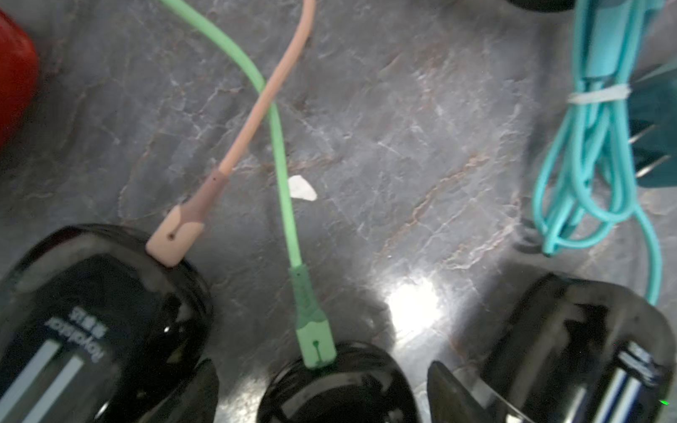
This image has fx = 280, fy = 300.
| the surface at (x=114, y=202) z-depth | 0.092 metres. |
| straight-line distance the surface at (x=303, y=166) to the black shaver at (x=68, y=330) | 0.080 metres. |
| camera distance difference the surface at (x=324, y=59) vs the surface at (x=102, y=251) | 0.028 metres. |
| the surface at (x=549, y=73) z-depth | 0.122 metres. |
